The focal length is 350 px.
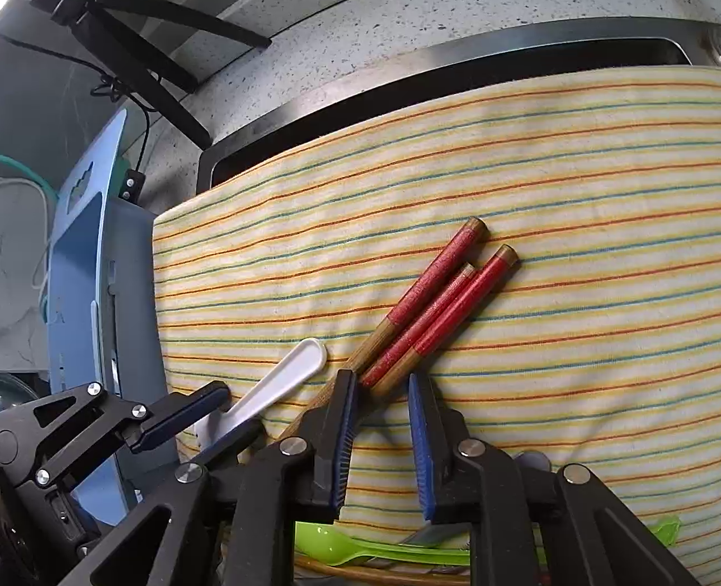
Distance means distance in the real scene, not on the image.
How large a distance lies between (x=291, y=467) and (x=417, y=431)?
0.118ft

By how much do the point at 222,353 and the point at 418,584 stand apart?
0.143 meters

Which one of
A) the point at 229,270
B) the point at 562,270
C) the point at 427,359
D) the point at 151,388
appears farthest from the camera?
the point at 151,388

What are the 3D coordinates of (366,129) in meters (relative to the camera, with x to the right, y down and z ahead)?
(0.002, -0.069, 0.133)

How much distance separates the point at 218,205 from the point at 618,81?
199 mm

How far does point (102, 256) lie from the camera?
0.532ft

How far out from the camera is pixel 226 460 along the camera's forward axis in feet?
0.448

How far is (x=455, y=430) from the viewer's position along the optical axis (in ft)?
0.288

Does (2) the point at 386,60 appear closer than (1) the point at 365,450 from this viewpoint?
No

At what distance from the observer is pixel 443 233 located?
0.119m

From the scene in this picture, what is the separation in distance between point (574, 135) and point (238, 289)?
161 mm

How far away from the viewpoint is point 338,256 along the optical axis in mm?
138

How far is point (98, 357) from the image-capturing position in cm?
15.3

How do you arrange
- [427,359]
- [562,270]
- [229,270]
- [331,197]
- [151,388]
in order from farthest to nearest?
[151,388]
[229,270]
[331,197]
[427,359]
[562,270]

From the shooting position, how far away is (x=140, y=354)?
0.185 meters

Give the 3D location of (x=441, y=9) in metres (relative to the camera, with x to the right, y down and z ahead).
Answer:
(0.049, -0.185, 0.165)

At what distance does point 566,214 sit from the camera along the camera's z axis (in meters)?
0.099

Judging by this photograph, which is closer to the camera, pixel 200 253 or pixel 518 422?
pixel 518 422

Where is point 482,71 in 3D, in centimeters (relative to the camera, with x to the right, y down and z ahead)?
(6.4, -11.9, 14.9)

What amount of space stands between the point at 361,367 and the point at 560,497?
83mm

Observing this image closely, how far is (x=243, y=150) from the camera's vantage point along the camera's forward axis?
0.736 feet

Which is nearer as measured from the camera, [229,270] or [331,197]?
[331,197]

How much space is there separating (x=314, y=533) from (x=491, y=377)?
105 millimetres
